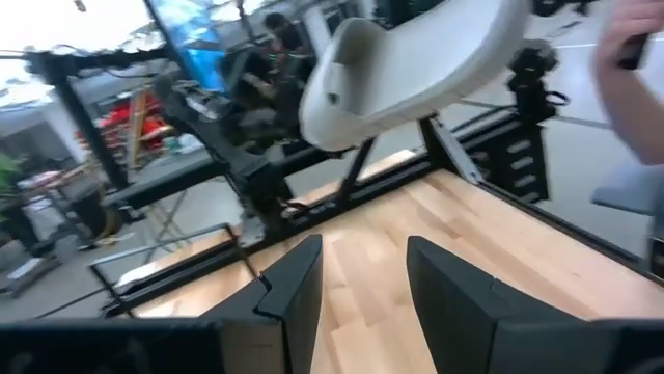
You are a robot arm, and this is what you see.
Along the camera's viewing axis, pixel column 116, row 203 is 921 mm out.
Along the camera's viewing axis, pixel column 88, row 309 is 2449 mm out.
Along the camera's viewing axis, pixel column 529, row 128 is 686 mm out.
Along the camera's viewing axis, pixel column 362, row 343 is 385 mm out.
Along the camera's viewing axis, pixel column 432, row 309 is 85 mm out.
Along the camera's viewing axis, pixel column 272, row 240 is 662 mm out.
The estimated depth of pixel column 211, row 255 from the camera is 692 mm.
